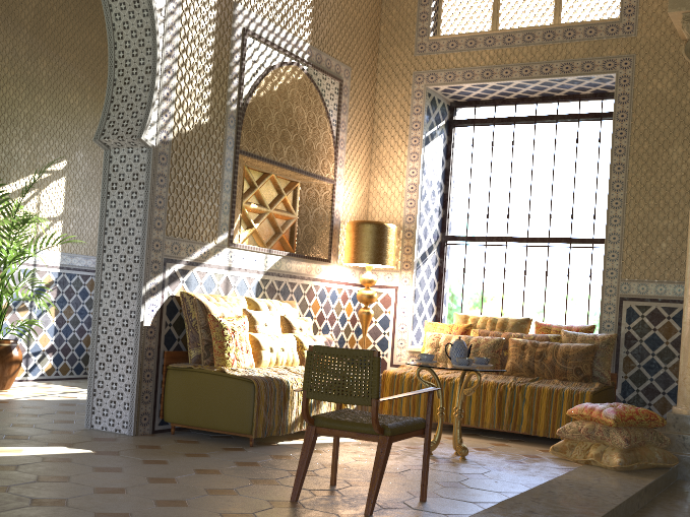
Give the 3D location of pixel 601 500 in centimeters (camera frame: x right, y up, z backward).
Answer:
(223, -210, -772)

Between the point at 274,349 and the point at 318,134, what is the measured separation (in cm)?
364

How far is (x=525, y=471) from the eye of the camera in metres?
8.94

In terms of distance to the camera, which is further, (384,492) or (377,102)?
(377,102)

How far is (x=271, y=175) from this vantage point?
12.2 metres

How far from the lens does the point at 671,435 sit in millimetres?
10525

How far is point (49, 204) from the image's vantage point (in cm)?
1503

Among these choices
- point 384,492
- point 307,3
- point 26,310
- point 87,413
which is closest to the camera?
point 384,492

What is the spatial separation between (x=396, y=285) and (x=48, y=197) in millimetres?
6041

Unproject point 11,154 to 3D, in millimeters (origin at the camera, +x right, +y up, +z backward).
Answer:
(-5280, 1636, -14347)

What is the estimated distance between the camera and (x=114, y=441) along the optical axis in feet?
29.9

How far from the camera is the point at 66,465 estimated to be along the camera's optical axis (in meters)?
7.60

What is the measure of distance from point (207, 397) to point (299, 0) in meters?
5.65

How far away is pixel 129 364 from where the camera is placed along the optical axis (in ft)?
31.5

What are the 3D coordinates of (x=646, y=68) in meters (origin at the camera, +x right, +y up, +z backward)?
(4.03, 2.53, -12.20)

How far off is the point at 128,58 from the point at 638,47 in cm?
675

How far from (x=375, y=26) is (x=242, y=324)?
6.13 meters

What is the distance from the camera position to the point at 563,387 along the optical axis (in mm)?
11101

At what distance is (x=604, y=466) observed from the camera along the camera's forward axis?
9522mm

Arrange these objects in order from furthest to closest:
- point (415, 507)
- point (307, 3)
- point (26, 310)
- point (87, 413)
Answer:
1. point (26, 310)
2. point (307, 3)
3. point (87, 413)
4. point (415, 507)

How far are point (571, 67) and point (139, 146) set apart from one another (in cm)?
628

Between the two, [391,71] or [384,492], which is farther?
[391,71]

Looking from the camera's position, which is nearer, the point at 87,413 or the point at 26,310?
the point at 87,413
